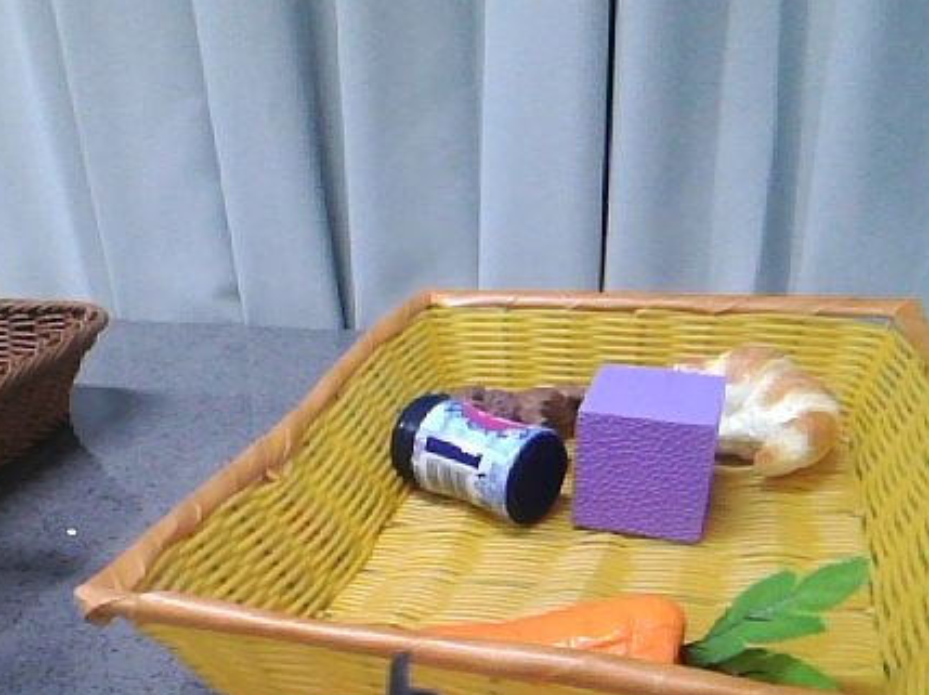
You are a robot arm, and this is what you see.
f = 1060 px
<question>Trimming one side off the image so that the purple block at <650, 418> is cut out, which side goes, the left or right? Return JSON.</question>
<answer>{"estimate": "right"}</answer>
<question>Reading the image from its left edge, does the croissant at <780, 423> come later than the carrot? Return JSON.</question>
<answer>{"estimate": "yes"}</answer>
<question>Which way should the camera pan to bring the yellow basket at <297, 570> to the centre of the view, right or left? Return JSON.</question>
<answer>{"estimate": "left"}</answer>
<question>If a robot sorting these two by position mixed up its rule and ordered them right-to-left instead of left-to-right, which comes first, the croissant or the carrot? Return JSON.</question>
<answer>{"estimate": "the croissant"}</answer>
